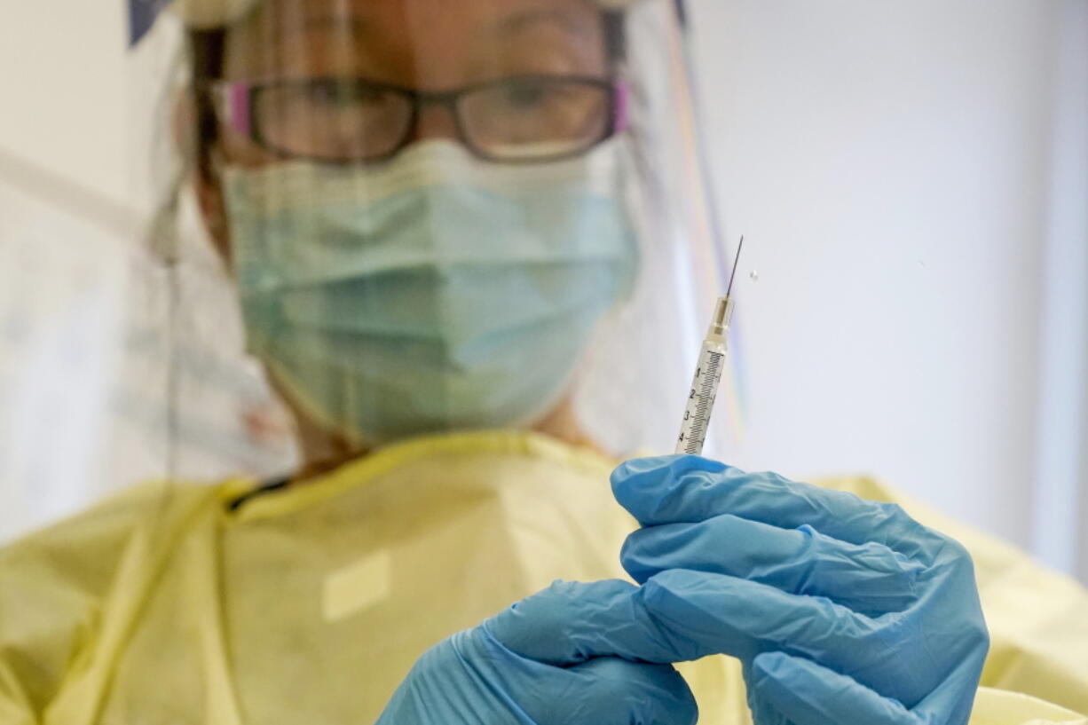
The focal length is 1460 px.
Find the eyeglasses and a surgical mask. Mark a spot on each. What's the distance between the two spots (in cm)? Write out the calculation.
Eyeglasses: pixel (398, 114), depth ≈ 48.6 cm
Surgical mask: pixel (427, 282), depth ≈ 48.4 cm
Offset in the image plane ≈ 5.7 cm
Depth offset = 48.6 - 48.4 = 0.2 cm
Distance = √(offset in the image plane² + depth offset²) = √(5.7² + 0.2²) = 5.7 cm
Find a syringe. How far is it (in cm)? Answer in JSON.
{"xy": [708, 374], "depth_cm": 35.2}
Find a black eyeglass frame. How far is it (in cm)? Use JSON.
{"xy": [449, 100], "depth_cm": 48.5}
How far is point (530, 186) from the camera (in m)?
0.493
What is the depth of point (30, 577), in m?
0.486
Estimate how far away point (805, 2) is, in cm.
53.0
